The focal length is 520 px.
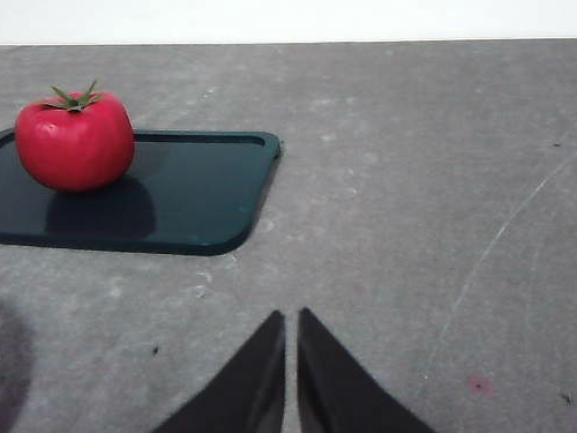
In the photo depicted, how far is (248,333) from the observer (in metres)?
0.28

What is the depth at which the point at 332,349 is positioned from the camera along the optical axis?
3.96 inches

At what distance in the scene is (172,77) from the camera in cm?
60.6

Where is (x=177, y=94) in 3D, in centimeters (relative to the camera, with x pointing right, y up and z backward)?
(-12.2, 13.4, -56.6)

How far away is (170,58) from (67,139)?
0.35 m

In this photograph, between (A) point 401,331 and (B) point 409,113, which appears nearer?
(A) point 401,331

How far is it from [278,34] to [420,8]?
185 mm

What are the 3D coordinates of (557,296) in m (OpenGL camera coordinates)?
(0.146, -0.043, -0.285)

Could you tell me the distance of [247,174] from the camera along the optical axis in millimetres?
404

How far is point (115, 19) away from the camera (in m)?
0.71

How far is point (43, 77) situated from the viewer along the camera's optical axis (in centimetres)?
63.2

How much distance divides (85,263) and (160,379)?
0.11 m

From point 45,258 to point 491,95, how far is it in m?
0.42

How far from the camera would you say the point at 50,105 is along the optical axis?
36.7 cm

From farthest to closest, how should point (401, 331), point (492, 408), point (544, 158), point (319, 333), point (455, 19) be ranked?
point (455, 19) → point (544, 158) → point (401, 331) → point (492, 408) → point (319, 333)

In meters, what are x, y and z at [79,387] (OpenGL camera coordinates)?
(-0.101, -0.082, -0.255)

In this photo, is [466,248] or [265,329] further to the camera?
[466,248]

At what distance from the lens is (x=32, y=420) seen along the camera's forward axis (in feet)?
0.79

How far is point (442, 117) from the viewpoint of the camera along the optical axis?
47.7cm

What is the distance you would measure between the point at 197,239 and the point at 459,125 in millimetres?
264

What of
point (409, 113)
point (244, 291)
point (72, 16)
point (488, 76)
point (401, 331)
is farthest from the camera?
point (72, 16)

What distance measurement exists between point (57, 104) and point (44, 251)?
104 mm

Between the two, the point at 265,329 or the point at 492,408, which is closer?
the point at 265,329
